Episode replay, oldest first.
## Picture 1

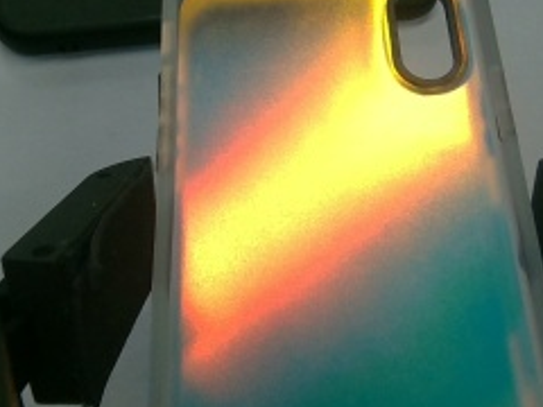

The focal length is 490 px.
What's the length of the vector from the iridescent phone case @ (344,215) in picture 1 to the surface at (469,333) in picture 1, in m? 0.028m.
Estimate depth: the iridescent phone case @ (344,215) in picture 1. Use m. 0.085m.
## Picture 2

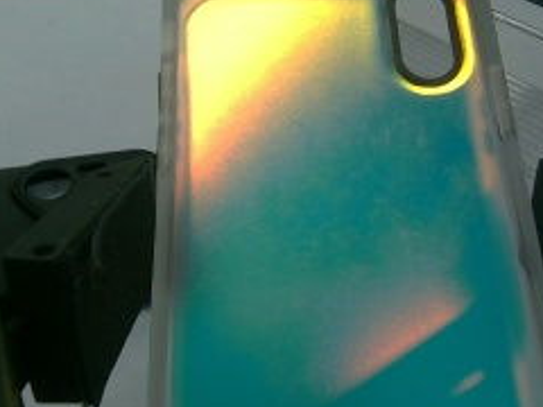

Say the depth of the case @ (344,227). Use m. 0.085m.
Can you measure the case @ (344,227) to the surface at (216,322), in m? 0.027m.
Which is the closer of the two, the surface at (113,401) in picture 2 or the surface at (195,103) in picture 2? The surface at (195,103) in picture 2.
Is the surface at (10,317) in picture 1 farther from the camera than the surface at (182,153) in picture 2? No.
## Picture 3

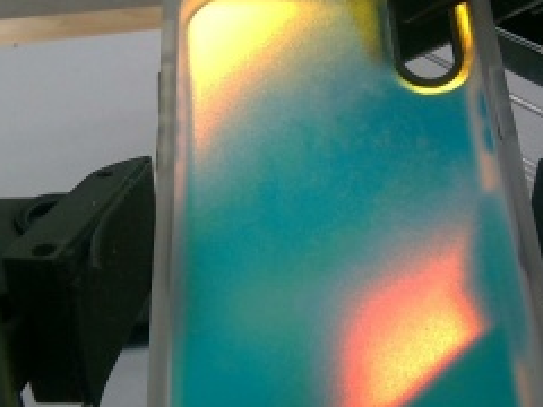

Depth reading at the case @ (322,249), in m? 0.084m.
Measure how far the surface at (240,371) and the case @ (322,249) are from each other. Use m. 0.024m.
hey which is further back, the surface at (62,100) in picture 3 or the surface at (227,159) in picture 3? The surface at (62,100) in picture 3.
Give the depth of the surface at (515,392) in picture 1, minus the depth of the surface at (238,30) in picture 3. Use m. -0.021m.
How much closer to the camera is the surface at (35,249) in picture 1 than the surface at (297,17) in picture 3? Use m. 0.030m.
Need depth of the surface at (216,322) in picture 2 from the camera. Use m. 0.082m.
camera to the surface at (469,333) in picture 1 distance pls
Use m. 0.079m.
